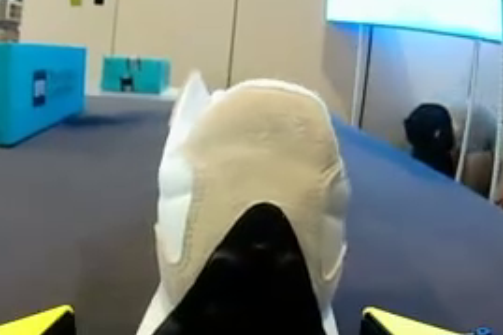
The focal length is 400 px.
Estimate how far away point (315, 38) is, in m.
2.220
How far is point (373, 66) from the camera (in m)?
2.203
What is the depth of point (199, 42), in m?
2.356
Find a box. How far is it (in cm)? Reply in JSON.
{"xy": [126, 75], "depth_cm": 175.2}
